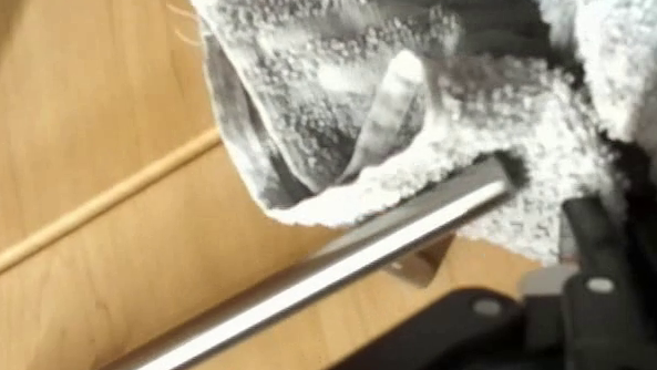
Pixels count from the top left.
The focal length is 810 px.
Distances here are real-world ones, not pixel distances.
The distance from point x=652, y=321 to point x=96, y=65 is 24.1 cm.
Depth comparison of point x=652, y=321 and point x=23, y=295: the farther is point x=23, y=295.
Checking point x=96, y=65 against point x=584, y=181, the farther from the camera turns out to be point x=96, y=65.
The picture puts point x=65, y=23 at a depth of 33.6 cm.
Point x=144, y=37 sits 30.8 cm from the camera.
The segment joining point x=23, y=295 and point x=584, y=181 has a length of 20.9 cm.
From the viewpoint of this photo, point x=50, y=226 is 30.1 cm away.
